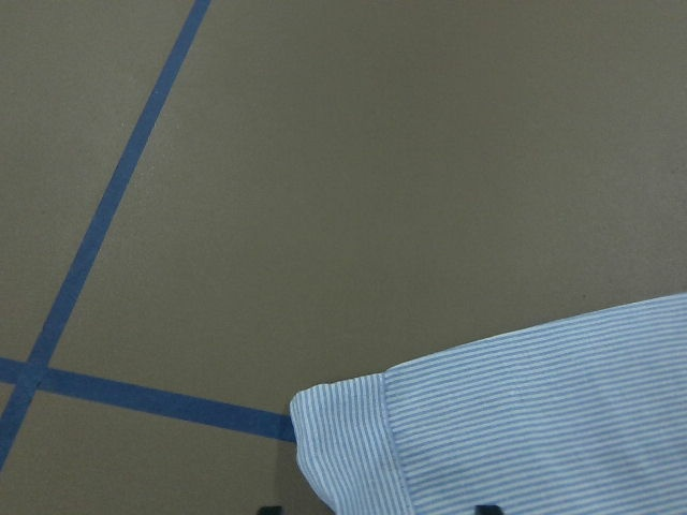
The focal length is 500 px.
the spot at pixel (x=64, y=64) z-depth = 30 centimeters
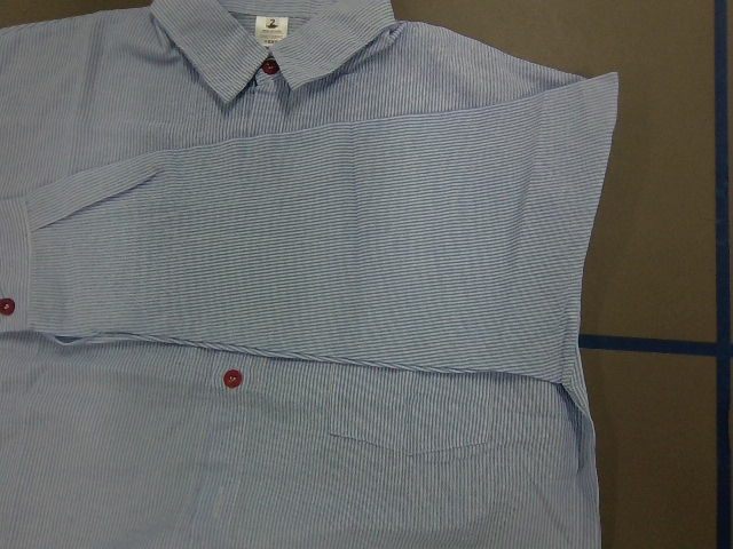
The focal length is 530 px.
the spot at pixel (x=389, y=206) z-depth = 40 centimeters
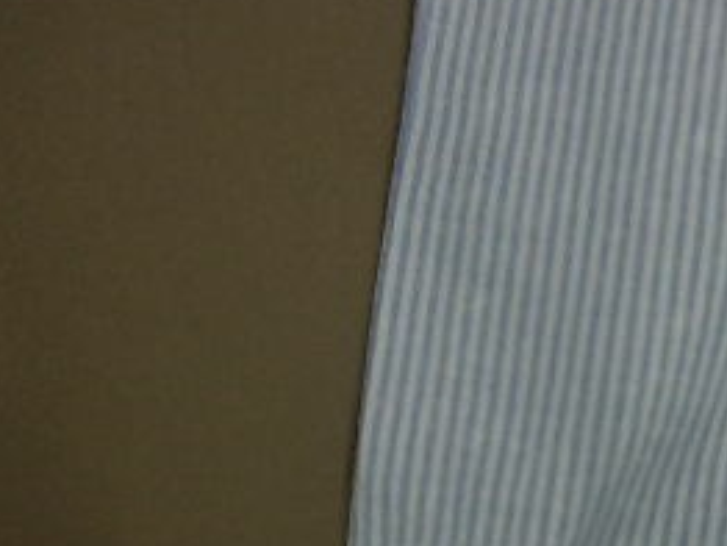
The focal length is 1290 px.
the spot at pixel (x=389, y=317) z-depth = 18 centimeters
